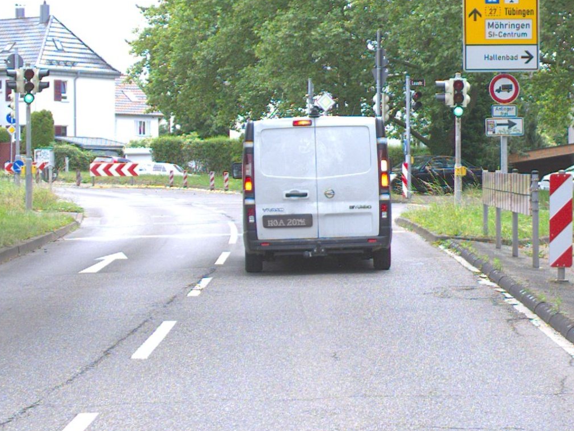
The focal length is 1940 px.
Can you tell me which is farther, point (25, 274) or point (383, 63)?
point (383, 63)

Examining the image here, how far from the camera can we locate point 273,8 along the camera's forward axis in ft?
252

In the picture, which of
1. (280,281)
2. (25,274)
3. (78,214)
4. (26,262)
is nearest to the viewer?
(280,281)

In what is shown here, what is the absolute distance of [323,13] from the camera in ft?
238

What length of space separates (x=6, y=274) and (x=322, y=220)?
5.12 metres

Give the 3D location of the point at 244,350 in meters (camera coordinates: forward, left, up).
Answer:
(15.32, 0.33, -1.05)

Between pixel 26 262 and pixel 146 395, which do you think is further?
pixel 26 262

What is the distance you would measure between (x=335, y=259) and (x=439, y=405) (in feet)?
37.6

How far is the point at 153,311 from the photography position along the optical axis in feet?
62.9

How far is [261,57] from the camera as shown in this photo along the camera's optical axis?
79798 mm

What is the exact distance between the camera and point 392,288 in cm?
2153

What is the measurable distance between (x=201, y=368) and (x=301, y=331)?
2.86m

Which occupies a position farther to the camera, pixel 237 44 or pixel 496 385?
pixel 237 44

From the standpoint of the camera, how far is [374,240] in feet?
76.5

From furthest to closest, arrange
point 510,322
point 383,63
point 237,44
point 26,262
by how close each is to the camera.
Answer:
1. point 237,44
2. point 383,63
3. point 26,262
4. point 510,322

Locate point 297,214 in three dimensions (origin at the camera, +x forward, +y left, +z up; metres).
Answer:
(23.36, -0.13, 0.01)

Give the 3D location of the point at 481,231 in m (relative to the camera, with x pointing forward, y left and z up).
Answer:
(31.43, -3.14, -0.25)

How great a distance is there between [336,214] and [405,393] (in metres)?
11.0

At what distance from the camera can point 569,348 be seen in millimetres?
15051

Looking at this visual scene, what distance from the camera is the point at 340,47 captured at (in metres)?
72.0

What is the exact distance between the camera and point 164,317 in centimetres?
1843

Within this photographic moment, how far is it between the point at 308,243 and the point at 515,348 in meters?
8.38

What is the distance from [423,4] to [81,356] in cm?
4517
